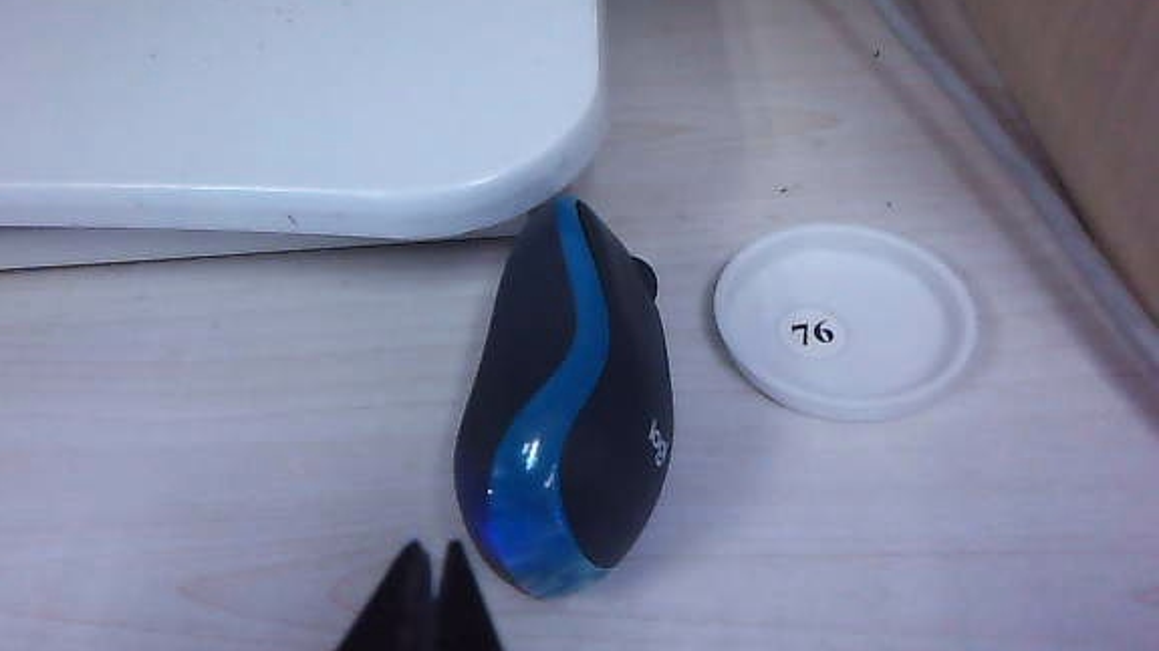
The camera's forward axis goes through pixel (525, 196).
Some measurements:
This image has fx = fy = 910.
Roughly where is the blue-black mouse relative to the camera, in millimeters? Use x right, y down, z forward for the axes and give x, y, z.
(8, 46, 185)
